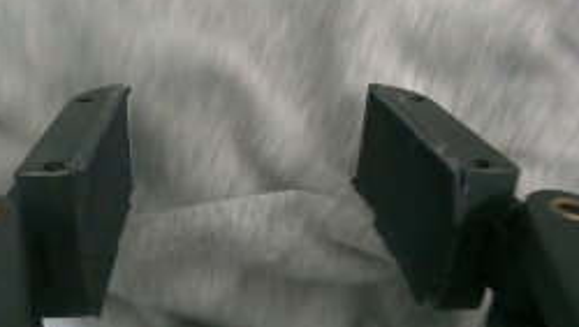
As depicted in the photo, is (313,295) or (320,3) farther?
(320,3)

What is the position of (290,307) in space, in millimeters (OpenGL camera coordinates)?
(0, -29, -104)

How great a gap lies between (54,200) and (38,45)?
0.168 ft

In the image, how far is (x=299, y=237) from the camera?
106 millimetres

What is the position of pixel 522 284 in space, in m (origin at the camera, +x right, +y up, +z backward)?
(0.033, -0.017, -0.078)

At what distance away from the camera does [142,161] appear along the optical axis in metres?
0.108

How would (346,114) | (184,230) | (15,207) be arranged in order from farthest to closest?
(346,114), (184,230), (15,207)

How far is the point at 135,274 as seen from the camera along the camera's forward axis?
0.322ft

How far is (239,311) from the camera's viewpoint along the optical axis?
10.1cm

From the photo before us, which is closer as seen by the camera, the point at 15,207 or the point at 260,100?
the point at 15,207

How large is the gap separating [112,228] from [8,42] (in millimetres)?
50

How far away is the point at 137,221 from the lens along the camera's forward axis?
0.104 m

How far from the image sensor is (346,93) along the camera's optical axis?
0.125 m

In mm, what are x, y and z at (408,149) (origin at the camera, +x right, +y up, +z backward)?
(21, 3, -94)

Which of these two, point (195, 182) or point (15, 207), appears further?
point (195, 182)

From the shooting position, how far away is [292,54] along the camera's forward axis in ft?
0.405

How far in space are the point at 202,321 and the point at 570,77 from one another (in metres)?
0.120

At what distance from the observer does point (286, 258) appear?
104mm

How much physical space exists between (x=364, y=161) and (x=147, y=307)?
0.179ft

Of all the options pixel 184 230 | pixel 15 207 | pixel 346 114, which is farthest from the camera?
pixel 346 114

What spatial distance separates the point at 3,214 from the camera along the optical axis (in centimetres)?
6.7

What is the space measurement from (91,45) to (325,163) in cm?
5.9
